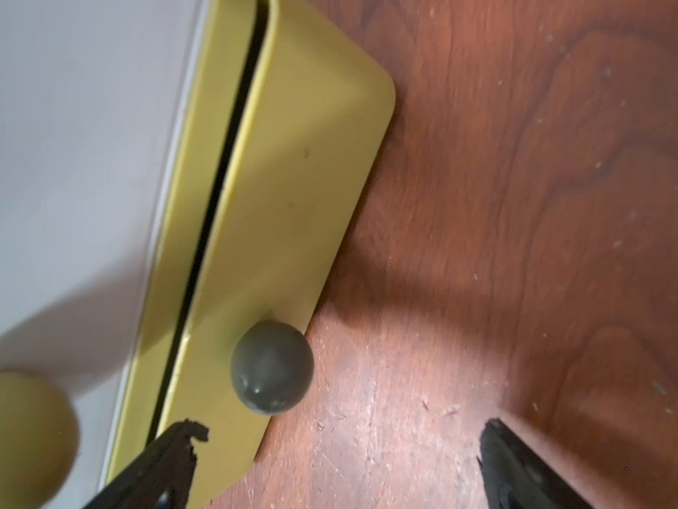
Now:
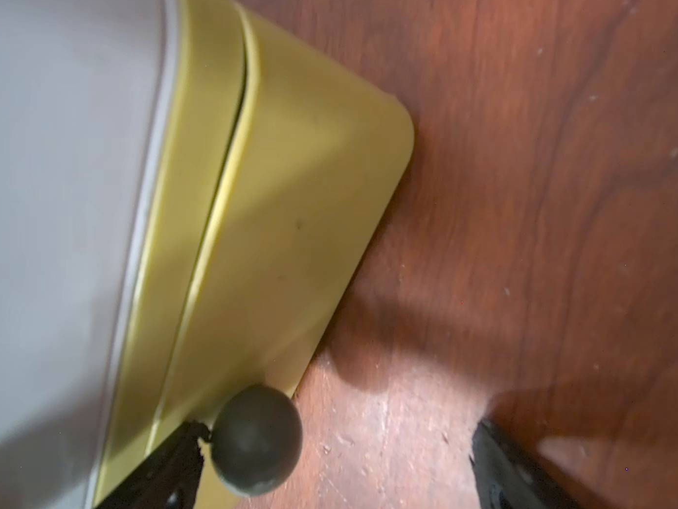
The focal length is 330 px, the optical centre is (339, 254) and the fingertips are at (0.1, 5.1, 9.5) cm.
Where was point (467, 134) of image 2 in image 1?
[443, 146]
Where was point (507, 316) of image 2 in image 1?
[475, 298]
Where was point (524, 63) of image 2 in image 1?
[488, 92]
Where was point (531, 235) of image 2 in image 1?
[494, 230]
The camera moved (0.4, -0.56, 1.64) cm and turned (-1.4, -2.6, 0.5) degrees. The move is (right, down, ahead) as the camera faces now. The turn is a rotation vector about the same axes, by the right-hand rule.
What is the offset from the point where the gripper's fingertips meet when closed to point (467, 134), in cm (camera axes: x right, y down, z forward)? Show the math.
In image 1: (443, 146)
Lens distortion: small
Without the rotation = (443, 146) rotated by (1.4, 2.6, -0.5) degrees = (460, 134)
Shift in x = 460 - 467 = -7 px, too small to triangulate
Depth by eye ≈ 9.2 cm
Right of the camera ≈ 3.6 cm
Down from the camera ≈ -3.1 cm
From the fingertips = (right, down, depth) - fingertips = (3.6, -3.1, 9.2) - (0.1, 5.1, 9.5) = (3.5, -8.2, -0.3) cm
Between the fingers? no
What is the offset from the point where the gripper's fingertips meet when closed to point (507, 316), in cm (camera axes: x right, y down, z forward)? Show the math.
In image 1: (475, 298)
Lens distortion: small
Without the rotation = (475, 298) rotated by (1.4, 2.6, -0.5) degrees = (493, 289)
Shift in y = 289 - 316 = -27 px
Pixels from centre = 289 - 254 = 35 px
Depth = (focal length * move down - pixels from centre * move ahead) / shift = (330 * (-0.56) - 35 * 1.64) / (-27) = (-184.8 - 57.4) / (-27) = -242.2 / (-27) = 9.0 cm
Right of the camera = (x - centre x) * depth / focal length = (507 - 339) * 9.0 / 330 = 4.6 cm
Down from the camera = (y - centre y) * depth / focal length = (316 - 254) * 9.0 / 330 = 1.7 cm
From the fingertips = (right, down, depth) - fingertips = (4.6, 1.7, 9.0) - (0.1, 5.1, 9.5) = (4.5, -3.4, -0.5) cm
Between the fingers? no
